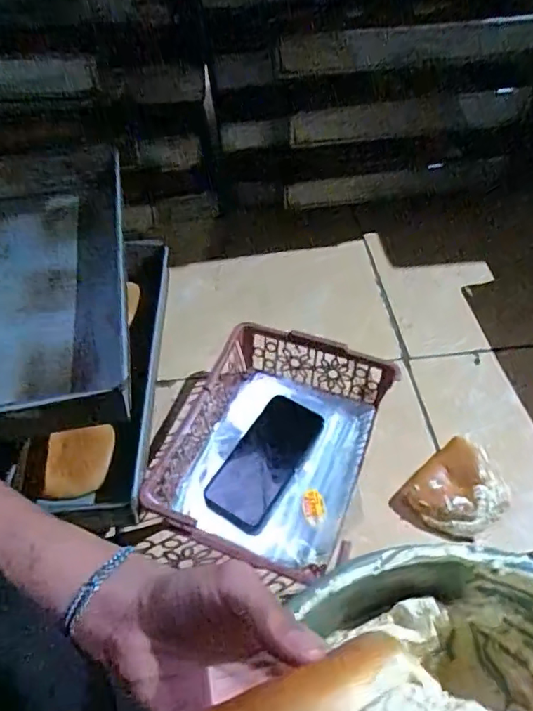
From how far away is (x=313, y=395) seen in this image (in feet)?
2.417

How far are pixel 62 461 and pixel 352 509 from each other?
340 millimetres

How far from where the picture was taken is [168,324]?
2.497 ft

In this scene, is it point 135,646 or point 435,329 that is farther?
point 435,329

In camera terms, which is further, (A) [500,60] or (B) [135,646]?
(A) [500,60]

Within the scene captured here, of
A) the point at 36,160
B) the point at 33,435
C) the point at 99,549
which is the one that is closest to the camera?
the point at 99,549

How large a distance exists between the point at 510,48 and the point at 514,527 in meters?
0.690

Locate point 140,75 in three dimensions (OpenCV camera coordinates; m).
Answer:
(-0.188, -0.418, 0.798)

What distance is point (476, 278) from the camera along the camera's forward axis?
0.904m

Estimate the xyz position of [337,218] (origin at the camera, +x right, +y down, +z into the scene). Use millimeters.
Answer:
(137, -263, 1031)

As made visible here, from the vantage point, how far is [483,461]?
25.55 inches

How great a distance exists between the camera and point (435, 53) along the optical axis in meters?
0.787

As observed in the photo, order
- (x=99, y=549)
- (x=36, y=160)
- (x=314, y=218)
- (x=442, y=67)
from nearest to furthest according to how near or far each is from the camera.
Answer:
(x=99, y=549)
(x=36, y=160)
(x=442, y=67)
(x=314, y=218)

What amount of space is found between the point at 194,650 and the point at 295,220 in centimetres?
87.2

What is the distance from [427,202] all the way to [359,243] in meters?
0.152

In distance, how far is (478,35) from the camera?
2.537 feet

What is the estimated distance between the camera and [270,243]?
3.620 feet

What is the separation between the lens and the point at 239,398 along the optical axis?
0.711 m

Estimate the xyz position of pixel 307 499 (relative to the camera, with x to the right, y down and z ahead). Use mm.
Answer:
(49, 170, 643)

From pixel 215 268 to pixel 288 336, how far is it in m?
0.249

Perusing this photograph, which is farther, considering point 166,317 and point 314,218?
point 314,218

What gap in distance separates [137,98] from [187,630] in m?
0.823

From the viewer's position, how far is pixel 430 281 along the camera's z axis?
911mm
